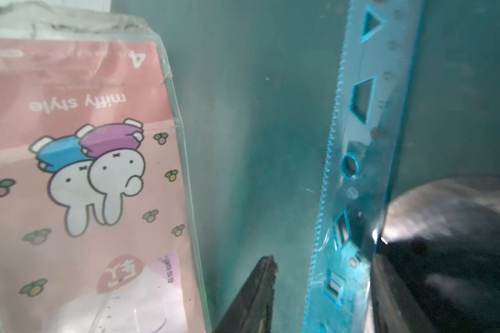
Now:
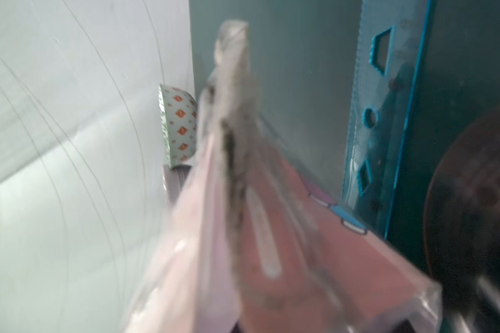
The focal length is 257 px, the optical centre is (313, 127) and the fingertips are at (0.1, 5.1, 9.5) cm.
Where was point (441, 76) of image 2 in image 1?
[415, 135]
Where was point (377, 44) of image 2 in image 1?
[356, 93]
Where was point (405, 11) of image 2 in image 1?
[387, 64]
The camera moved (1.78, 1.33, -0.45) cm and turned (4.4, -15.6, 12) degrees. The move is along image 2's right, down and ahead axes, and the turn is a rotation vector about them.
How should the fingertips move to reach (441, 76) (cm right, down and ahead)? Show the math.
Match in image 1: (415, 135)
Lens distortion: small
Corrected for the turn = (415, 135) rotated by (-4.4, 15.6, -12) degrees = (510, 125)
Shift in x = 510 − 441 = 69 px
Pixels from centre = 510 − 313 = 197 px
Depth = (focal length × move right − pixels from centre × move ahead) ÷ shift = (257 × 1.78 − 197 × (-0.45)) ÷ 69 = (457.46 − (-88.65)) ÷ 69 = 546.11 ÷ 69 = 7.9 cm
Right of the camera = (x − centre x) × depth ÷ focal length = (441 − 313) × 7.9 ÷ 257 = 3.9 cm
Down from the camera = (y − centre y) × depth ÷ focal length = (76 − 127) × 7.9 ÷ 257 = -1.6 cm
From the fingertips = (right, down, depth) − fingertips = (3.9, -1.6, 7.9) − (0.1, 5.1, 9.5) = (3.8, -6.7, -1.6) cm
Between the fingers? no
